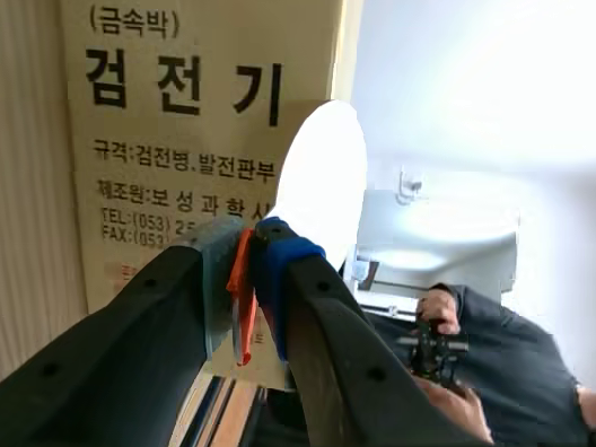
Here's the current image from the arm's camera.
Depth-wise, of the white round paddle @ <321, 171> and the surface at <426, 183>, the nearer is the white round paddle @ <321, 171>.
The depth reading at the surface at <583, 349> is 2.427 meters.
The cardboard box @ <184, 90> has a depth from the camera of 0.156 meters.
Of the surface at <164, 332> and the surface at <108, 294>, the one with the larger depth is the surface at <108, 294>.
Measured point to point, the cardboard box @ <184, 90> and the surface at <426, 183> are 2.759 meters apart.
